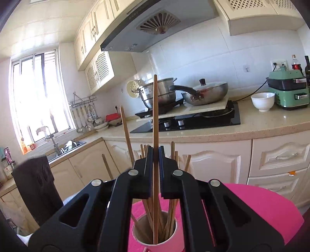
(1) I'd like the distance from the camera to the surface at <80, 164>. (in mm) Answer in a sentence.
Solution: Looking through the camera, the surface at <80, 164> is about 882 millimeters away.
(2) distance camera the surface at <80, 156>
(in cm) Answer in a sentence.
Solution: Seen from the camera, the surface at <80, 156> lies at a depth of 90.1 centimeters.
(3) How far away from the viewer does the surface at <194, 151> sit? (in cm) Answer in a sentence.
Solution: The surface at <194, 151> appears at a camera distance of 53.6 centimeters.
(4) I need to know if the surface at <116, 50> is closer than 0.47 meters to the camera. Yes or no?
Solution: No
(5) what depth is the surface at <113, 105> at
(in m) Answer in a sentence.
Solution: From where the picture was taken, the surface at <113, 105> is about 1.804 meters away.
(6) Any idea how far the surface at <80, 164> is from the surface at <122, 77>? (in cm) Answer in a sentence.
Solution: Measured in 3D, the distance from the surface at <80, 164> to the surface at <122, 77> is 102.8 centimeters.
